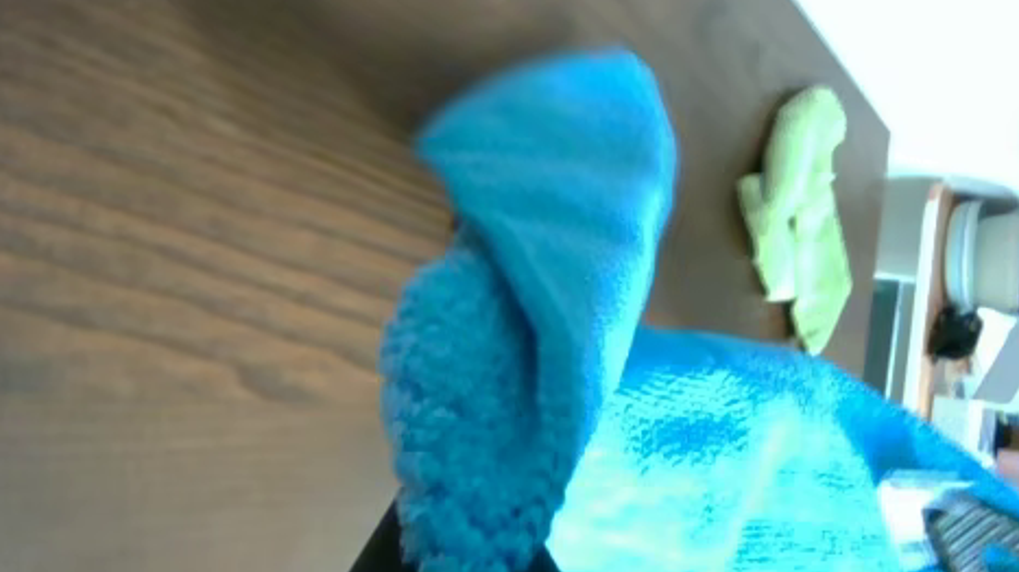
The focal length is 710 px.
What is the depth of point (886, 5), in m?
0.626
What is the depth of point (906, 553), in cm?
22.0
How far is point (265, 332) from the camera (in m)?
0.250
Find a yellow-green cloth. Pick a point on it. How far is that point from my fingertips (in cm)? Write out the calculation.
Where the fingertips would meet: pixel (444, 503), depth ≈ 9.5 cm
Yellow-green cloth: pixel (786, 195), depth ≈ 55.8 cm
Ahead = object depth - fingertip depth = 55.8 - 9.5 = 46.3 cm
Right of the fingertips ≈ 26.6 cm
Down from the fingertips ≈ -7.9 cm
Distance = √(ahead² + right² + down²) = √(46.3² + 26.6² + (-7.9)²) = 54.0 cm
